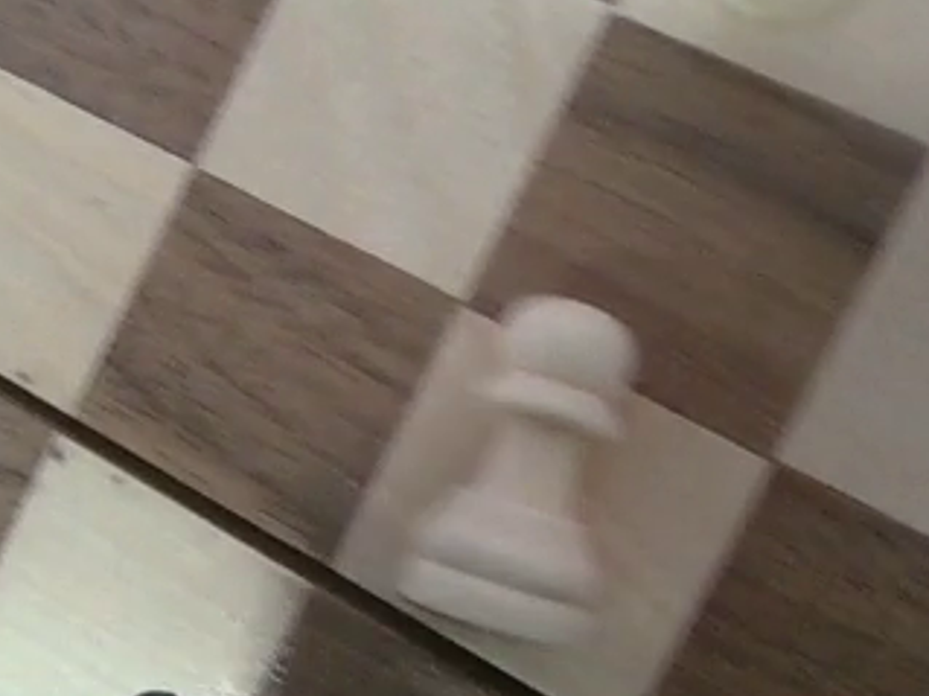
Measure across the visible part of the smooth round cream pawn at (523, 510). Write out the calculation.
Actual size ≈ 3.0 cm
Endpoints: (487, 627), (587, 307)
Apparent size = sqrt((587 - 487)^2 + (627 - 307)^2) = 335 px
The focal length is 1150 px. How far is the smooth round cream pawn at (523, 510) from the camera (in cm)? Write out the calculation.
Distance = focal length * actual size / apparent size = 1150 * 3.0 / 335 = 10.3 cm
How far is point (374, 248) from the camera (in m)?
0.108
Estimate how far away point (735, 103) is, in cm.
10.0
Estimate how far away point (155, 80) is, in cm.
11.4
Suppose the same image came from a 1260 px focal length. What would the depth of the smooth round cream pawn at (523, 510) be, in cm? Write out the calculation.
Distance = focal length * actual size / apparent size = 1260 * 3.0 / 335 = 11.3 cm
